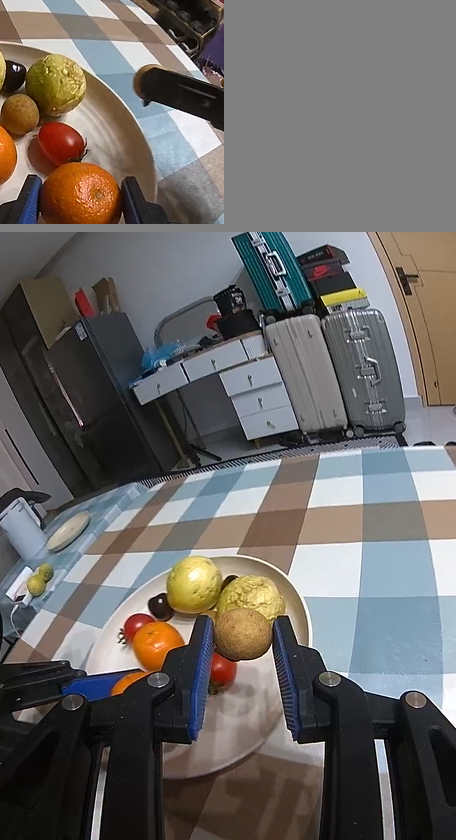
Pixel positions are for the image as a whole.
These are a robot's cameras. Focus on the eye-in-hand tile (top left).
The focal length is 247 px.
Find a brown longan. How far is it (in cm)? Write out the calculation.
Position in the image: (19, 113)
Opposite edges: (4, 100), (33, 129)
Apparent span = √((33 - 4)² + (129 - 100)²) = 41 px
True span ≈ 2.8 cm
Depth = focal length × true span / apparent span = 247 × 2.8 / 41 = 16.9 cm
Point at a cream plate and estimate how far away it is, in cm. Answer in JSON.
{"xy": [111, 123], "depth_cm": 20.1}
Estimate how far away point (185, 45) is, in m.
1.419
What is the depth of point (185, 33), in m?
1.426
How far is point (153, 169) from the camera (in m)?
0.167
